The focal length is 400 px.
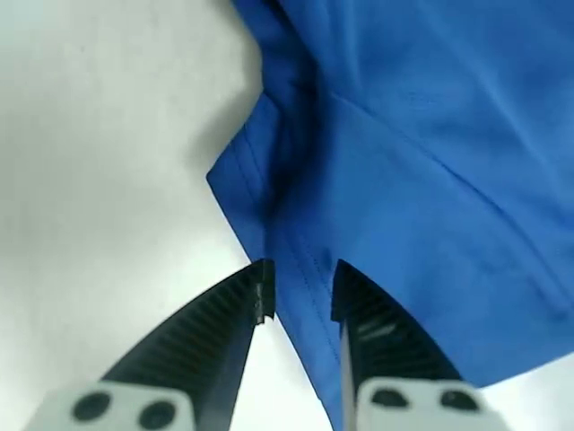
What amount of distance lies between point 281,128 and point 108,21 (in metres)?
0.063

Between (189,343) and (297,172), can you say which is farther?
(297,172)

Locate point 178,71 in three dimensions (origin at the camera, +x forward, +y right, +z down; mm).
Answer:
(133, -38, -47)

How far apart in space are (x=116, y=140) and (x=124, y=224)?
0.099 feet

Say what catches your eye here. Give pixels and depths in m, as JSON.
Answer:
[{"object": "blue shirt", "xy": [421, 180], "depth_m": 0.144}]

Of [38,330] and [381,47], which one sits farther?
[38,330]

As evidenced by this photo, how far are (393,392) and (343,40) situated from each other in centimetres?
10.0

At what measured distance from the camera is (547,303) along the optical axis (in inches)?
6.29

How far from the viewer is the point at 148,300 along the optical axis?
0.516 feet

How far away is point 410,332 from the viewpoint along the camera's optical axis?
3.79 inches

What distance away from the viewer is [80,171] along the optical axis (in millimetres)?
141

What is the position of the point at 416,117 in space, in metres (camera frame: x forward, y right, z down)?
(0.137, 0.041, -0.033)

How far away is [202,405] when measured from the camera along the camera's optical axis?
7.7 centimetres

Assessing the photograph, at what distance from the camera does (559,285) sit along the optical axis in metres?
0.159

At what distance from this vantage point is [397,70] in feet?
0.426

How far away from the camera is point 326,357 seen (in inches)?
6.21

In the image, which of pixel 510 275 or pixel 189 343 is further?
pixel 510 275

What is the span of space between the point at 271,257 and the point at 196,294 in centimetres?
3.5
